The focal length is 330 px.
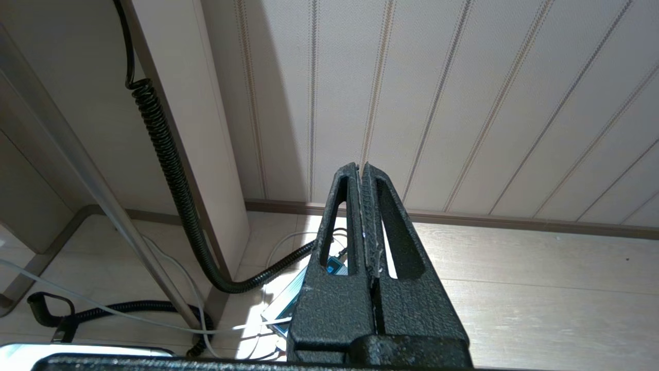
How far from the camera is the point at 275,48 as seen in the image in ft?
1.96

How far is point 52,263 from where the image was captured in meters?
0.81

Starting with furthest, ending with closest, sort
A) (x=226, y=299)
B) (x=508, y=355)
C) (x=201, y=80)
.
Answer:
1. (x=226, y=299)
2. (x=508, y=355)
3. (x=201, y=80)

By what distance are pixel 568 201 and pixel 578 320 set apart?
260 millimetres

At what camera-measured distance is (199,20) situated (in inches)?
20.25

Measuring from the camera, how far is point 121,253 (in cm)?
83.4

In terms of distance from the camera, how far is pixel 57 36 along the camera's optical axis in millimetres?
568

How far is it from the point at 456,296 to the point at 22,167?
1.02 metres

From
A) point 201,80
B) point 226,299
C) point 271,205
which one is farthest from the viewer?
point 271,205

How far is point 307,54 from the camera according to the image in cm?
60.3

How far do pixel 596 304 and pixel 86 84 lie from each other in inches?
44.87

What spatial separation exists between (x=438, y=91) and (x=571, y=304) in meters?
0.54

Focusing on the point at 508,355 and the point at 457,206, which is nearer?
the point at 508,355

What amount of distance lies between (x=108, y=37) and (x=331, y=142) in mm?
450

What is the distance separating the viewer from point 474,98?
61.5 cm

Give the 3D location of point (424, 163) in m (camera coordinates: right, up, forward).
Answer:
(0.210, 0.053, 0.749)

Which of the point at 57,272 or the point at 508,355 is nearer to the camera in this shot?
the point at 508,355

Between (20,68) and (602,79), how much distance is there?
0.78 meters

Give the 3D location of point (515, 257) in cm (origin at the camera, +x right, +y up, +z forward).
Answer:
(44.1, -17.0, 79.0)

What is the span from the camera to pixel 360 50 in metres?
0.58

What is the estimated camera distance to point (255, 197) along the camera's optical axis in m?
0.89

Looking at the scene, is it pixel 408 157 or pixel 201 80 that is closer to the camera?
pixel 201 80

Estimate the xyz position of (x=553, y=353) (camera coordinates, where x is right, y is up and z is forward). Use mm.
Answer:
(425, -319, 627)
